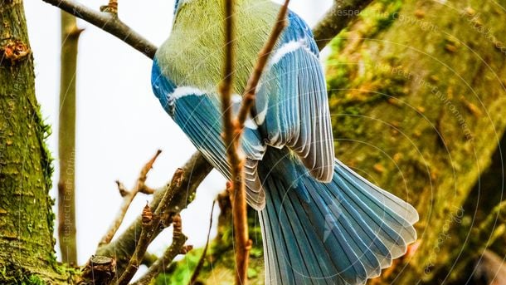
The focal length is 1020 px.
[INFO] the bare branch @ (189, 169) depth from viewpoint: 351 mm
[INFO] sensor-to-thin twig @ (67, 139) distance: 342 mm
